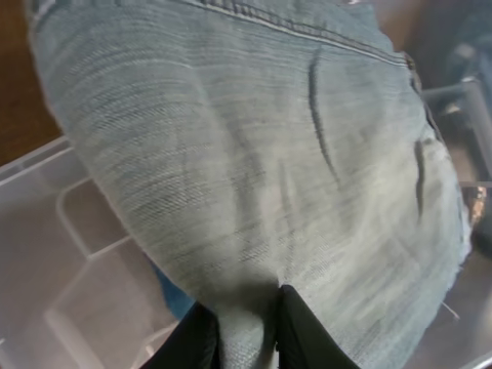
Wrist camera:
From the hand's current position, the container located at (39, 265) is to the left.
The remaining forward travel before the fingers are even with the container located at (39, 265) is 18.3 centimeters.
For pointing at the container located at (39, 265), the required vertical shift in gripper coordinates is down.
